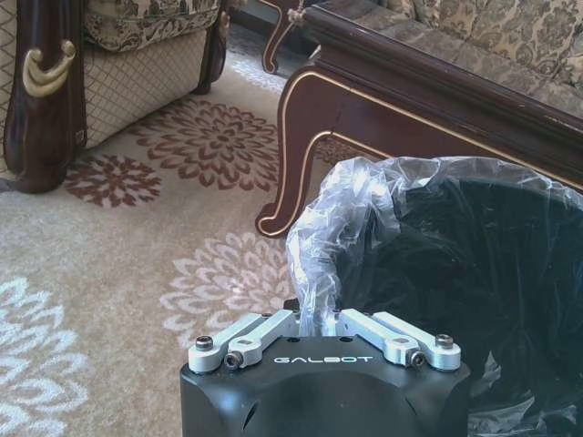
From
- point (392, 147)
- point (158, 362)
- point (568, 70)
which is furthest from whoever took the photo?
point (568, 70)

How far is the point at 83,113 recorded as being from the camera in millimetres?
777

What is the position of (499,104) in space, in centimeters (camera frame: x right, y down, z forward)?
(34.8, -20.0, 59.9)

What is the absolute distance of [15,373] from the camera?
19.75 inches

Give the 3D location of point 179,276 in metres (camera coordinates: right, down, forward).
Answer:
(-0.227, 0.107, 0.722)

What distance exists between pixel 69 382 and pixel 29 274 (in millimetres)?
222

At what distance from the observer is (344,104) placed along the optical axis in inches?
26.75

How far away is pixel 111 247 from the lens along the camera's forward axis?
0.72 m

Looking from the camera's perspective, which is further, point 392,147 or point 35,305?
point 392,147

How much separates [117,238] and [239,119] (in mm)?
771

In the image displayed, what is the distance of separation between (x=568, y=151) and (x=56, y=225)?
0.98m

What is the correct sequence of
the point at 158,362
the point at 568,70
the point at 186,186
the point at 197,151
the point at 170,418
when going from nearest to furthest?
the point at 170,418 < the point at 158,362 < the point at 186,186 < the point at 197,151 < the point at 568,70

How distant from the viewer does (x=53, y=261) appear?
0.65 metres

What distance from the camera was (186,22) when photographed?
36.63 inches

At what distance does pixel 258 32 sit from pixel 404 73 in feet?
7.32

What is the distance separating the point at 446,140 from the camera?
673 mm

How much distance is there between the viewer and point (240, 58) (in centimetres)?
193.7

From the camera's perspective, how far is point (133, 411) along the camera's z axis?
514 mm

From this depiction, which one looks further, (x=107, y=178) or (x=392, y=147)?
(x=107, y=178)

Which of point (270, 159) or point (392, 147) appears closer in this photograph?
point (392, 147)

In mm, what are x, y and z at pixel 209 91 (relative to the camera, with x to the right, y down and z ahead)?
(-338, -533, 1446)

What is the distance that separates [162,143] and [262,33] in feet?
5.95

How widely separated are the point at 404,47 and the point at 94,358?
0.70 metres
